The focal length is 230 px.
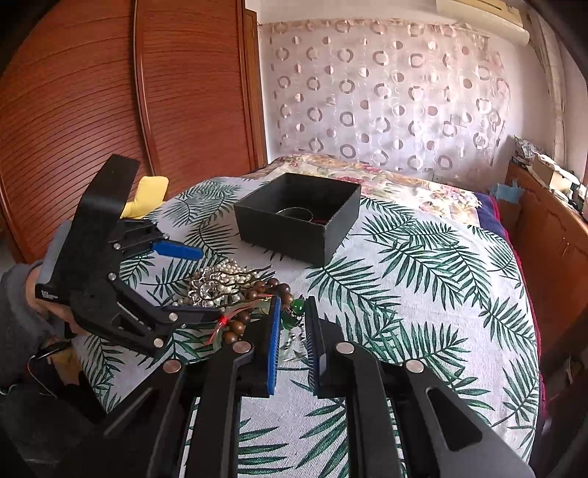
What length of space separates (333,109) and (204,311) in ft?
7.082

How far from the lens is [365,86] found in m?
1.535

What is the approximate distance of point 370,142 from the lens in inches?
72.25

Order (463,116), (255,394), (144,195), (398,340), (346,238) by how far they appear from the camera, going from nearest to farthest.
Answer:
(255,394) < (398,340) < (346,238) < (144,195) < (463,116)

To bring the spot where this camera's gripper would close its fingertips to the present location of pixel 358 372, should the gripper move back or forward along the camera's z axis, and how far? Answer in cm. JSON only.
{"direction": "back", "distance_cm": 6.6}

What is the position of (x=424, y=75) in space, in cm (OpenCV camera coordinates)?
(108.9, -143.1, 122.1)

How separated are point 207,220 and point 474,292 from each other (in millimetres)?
410

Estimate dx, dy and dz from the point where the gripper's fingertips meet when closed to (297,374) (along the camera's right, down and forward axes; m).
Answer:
(0.003, 0.065, 0.032)

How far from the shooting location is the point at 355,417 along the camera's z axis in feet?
0.153

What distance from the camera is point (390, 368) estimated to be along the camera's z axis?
0.069 meters

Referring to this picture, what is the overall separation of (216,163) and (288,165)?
440mm

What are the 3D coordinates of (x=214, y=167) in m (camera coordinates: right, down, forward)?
(-0.438, -0.448, 1.156)

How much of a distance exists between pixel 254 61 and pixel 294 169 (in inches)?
58.43

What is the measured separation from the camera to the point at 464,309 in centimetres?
18.6

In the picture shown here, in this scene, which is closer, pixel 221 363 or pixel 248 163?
pixel 221 363

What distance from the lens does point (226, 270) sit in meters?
0.248

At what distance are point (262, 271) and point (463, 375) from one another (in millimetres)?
240

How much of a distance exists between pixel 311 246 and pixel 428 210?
3.049 feet

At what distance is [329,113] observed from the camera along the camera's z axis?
1849 mm

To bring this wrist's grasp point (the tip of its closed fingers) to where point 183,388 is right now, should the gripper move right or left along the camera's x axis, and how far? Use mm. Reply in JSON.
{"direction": "left", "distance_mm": 38}

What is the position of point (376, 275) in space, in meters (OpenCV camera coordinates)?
(0.094, 0.030, 0.241)

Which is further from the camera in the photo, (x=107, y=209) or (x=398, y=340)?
(x=398, y=340)

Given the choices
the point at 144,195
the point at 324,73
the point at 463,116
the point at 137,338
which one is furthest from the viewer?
the point at 324,73

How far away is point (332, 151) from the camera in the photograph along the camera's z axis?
2.065m

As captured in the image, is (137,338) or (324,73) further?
(324,73)

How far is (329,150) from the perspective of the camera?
2.068 meters

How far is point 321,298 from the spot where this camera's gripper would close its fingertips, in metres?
0.099
